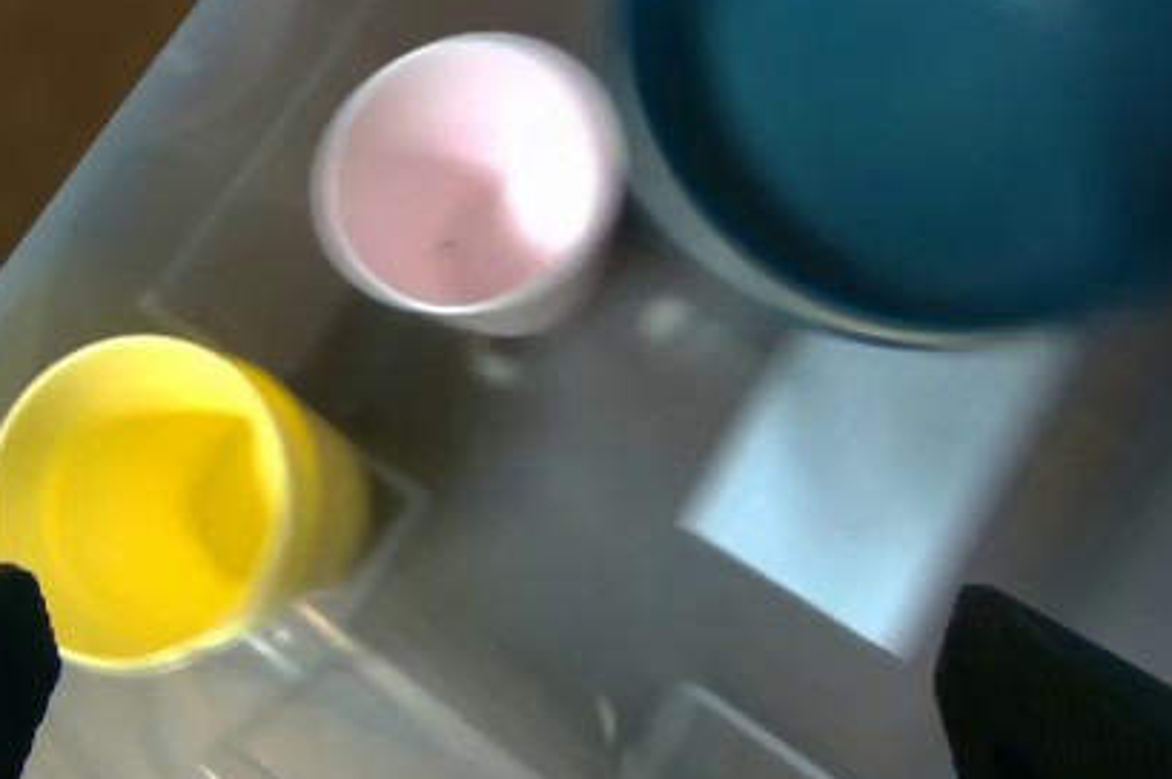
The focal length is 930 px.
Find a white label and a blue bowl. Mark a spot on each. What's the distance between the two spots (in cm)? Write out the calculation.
White label: at (866, 491), depth ≈ 29.7 cm
Blue bowl: at (961, 47), depth ≈ 29.2 cm
Difference in the image plane ≈ 14.4 cm
Depth difference = 29.7 − 29.2 = 0.5 cm
Straight-line distance = √(difference in the image plane² + depth difference²) = √(14.4² + 0.5²) = 14.4 cm
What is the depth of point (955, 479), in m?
0.29
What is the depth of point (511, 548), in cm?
31.3
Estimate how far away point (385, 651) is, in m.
0.31
